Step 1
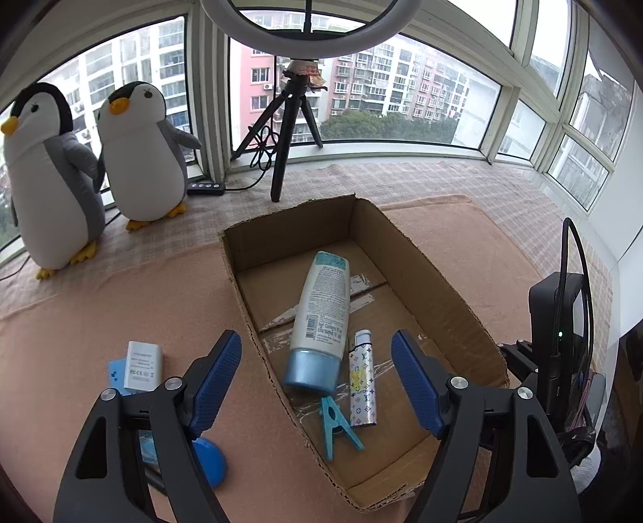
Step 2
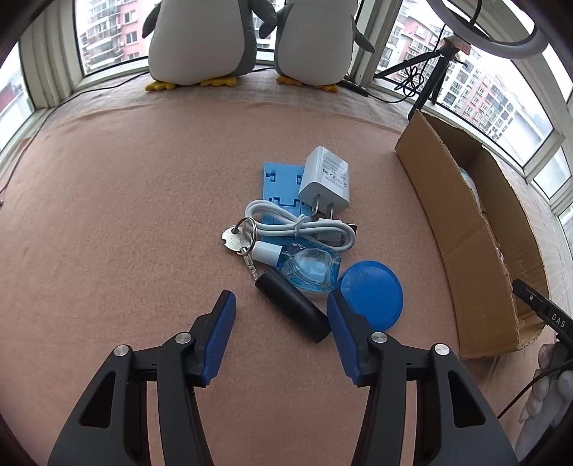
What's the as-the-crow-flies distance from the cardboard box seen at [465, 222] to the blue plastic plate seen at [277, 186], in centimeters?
About 15.6 cm
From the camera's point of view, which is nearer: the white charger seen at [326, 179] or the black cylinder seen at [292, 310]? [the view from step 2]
The black cylinder
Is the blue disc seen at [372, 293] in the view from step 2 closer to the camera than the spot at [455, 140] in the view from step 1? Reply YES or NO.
YES
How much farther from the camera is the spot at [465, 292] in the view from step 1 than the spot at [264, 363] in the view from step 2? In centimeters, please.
16.7 cm
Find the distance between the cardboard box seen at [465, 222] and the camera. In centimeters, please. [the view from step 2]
About 13.1 cm
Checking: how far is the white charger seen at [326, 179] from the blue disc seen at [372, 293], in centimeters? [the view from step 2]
About 8.2 cm
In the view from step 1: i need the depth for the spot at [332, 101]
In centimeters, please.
About 41.5 cm
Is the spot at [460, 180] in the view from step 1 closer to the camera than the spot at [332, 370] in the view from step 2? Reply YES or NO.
NO
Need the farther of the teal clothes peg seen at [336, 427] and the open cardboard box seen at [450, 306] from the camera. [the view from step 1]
The open cardboard box
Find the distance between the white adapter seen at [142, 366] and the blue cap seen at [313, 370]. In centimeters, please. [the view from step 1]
About 14.6 cm
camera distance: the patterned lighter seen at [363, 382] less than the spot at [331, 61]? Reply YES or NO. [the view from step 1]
YES
